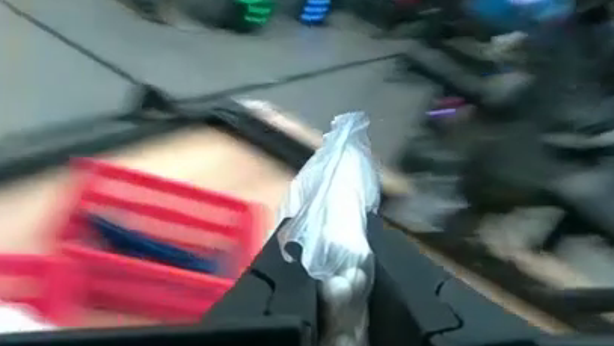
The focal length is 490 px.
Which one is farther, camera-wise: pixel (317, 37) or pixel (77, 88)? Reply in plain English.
It would be pixel (317, 37).
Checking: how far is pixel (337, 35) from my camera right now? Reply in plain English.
Approximately 5.37 metres.
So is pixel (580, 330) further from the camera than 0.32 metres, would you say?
Yes.
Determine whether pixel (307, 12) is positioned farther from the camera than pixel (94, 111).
Yes.
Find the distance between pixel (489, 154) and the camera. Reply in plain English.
Around 0.58 metres.
